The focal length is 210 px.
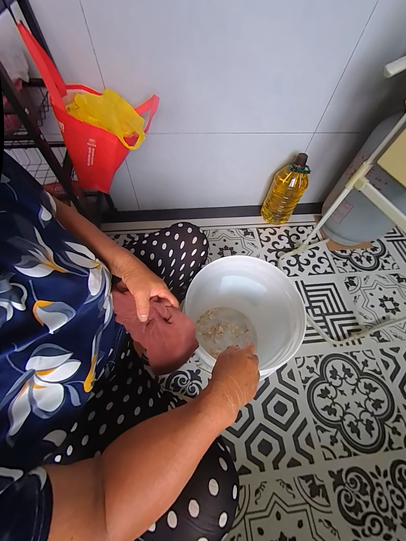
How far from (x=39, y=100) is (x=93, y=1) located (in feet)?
1.06

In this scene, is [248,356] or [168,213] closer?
[248,356]

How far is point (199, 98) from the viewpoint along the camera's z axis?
806 mm

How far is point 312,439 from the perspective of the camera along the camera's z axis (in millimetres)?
687

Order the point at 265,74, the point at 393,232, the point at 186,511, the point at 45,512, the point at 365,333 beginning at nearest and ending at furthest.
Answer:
the point at 45,512
the point at 186,511
the point at 265,74
the point at 365,333
the point at 393,232

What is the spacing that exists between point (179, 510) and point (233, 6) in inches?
41.67

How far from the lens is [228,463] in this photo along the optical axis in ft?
1.01

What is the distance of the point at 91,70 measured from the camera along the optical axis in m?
0.64

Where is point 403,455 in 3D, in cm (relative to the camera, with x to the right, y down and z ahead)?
(64.0, 59.1, 67.3)

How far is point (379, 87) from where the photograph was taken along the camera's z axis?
27.87 inches

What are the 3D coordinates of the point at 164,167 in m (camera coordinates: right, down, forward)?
(-0.179, -0.480, 0.979)

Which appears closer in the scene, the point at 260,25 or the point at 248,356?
the point at 248,356

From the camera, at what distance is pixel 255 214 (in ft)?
3.85

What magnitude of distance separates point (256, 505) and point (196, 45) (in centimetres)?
140.6

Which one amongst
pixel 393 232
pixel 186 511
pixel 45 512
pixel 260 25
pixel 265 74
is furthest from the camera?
pixel 393 232

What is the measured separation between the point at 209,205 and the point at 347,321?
871mm

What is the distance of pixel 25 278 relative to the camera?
220 mm

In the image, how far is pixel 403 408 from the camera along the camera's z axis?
2.427 ft

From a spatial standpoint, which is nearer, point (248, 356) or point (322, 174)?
point (248, 356)

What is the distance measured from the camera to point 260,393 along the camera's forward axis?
0.75m

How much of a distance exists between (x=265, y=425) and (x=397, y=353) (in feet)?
1.99

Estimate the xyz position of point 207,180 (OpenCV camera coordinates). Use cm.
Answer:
(2.3, -45.6, 107.0)

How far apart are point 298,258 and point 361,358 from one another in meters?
0.48
